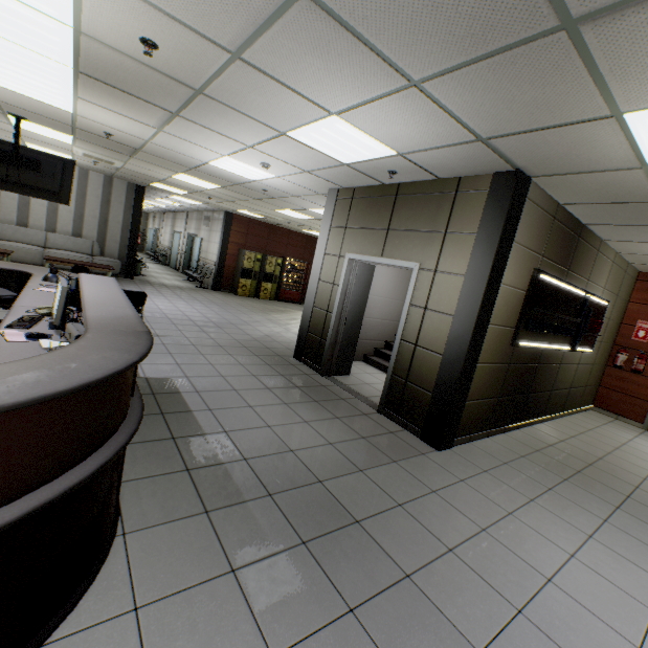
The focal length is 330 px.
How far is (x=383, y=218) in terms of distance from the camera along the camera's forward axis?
5081 millimetres

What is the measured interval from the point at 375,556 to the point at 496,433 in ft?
11.4

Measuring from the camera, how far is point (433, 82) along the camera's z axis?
240 cm

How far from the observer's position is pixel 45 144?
26.7 ft

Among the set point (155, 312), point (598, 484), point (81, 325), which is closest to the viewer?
point (81, 325)

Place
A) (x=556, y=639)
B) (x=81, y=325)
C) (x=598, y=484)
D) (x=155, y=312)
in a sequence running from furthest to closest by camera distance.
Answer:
(x=155, y=312), (x=598, y=484), (x=81, y=325), (x=556, y=639)

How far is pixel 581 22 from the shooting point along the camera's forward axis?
1673 mm

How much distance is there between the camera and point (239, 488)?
8.74ft

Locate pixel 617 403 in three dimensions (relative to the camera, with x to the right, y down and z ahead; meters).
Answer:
(6.59, 1.78, 7.49)

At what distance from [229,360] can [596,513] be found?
5091mm

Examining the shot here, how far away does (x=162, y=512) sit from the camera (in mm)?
2274

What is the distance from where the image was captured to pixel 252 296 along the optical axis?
14.4 m

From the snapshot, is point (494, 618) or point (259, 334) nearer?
point (494, 618)

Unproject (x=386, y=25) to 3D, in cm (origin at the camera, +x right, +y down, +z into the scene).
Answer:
(37, -177, 197)

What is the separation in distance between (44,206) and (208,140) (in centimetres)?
888

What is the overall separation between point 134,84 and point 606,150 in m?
4.60

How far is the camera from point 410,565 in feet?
7.48

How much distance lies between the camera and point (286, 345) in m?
7.49

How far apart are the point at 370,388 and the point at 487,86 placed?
448 cm

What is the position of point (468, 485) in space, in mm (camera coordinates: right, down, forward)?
(1483, 1651, 3438)

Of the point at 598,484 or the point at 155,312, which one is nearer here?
the point at 598,484

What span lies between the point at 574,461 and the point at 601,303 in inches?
128
